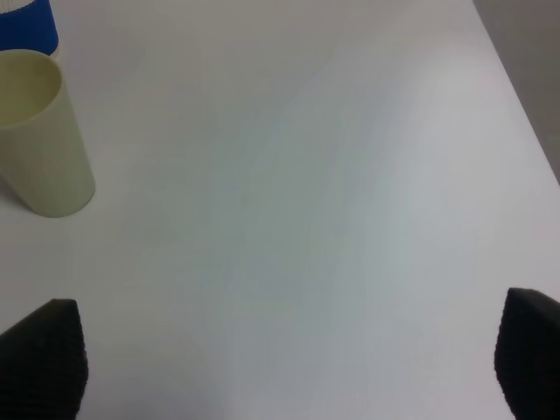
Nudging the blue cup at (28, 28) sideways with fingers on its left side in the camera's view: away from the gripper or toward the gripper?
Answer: toward the gripper
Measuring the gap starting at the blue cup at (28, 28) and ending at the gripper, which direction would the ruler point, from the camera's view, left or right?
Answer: right
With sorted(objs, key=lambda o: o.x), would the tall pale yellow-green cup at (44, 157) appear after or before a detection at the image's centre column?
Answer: before
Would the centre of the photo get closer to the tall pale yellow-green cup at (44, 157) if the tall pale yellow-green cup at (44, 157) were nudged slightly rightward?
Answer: yes
